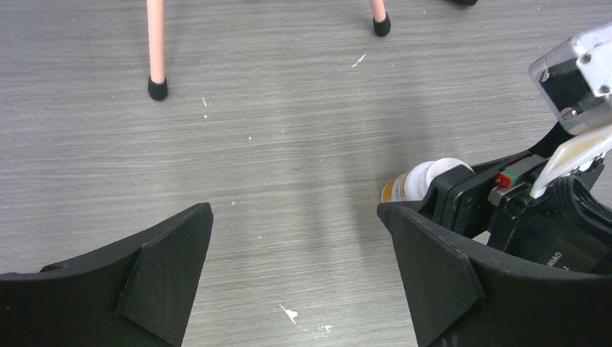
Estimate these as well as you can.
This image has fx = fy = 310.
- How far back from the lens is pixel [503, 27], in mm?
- 398 mm.
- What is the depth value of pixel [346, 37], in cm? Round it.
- 38 cm.
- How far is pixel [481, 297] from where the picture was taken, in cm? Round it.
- 8 cm.
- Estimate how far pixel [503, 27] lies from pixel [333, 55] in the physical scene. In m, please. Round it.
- 0.23 m.
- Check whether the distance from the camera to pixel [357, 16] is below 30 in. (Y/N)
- Y.
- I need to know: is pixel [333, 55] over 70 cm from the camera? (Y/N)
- N.
